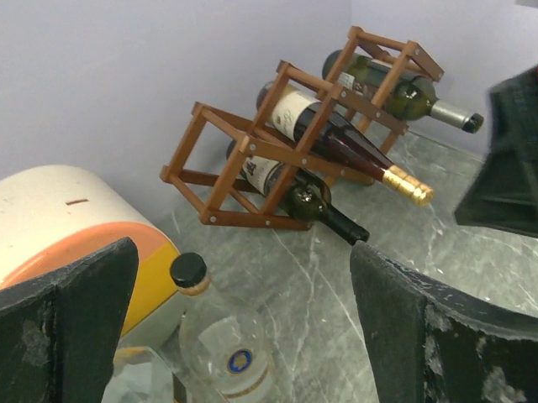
Sorting objects by depth in ascending order, with depth measured from the camera, which comes last, the dark bottle located at (413, 102) or the black cap located at (187, 270)?
The dark bottle.

Were the photo reflected across its vertical midline, where would the rack located at (175, 175) end up, left or right?
Right.

Sorting the image centre and the black cap located at (187, 270) by x ascending, which comes first, the object or the centre?
The object.

With a depth crop keeping only points farther than some threshold, which of the black cap located at (187, 270) or the dark bottle located at (413, 102) could be kept while the other is removed?
The dark bottle.

In the camera's image, would moving the black cap located at (187, 270) straight to the left head it toward the dark bottle located at (413, 102)?
No.

